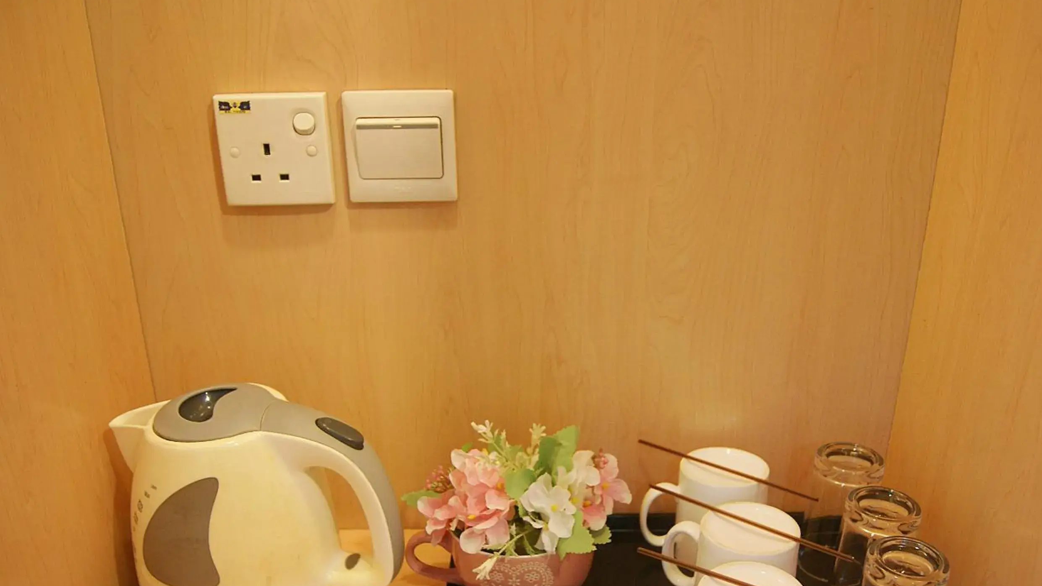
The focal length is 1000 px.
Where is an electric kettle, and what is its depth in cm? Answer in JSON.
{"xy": [248, 524], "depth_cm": 65.3}
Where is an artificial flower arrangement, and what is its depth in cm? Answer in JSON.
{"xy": [523, 494], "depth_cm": 67.9}
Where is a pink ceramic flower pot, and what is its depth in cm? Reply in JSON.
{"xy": [507, 576], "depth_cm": 69.0}
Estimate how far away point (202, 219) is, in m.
0.730
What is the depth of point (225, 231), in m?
0.734
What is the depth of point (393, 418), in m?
0.799
